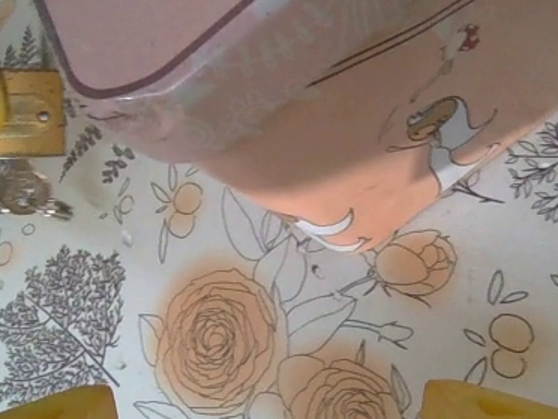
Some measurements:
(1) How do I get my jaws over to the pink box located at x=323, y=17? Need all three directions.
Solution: right by 0.6 centimetres / up by 6.0 centimetres / forward by 0.6 centimetres
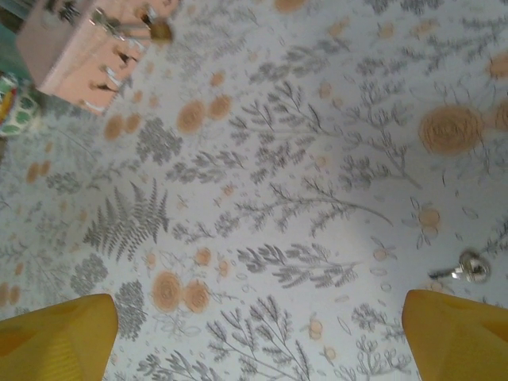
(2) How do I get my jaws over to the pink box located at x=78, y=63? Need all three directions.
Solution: left by 22.9 centimetres / up by 5.2 centimetres / forward by 36.2 centimetres
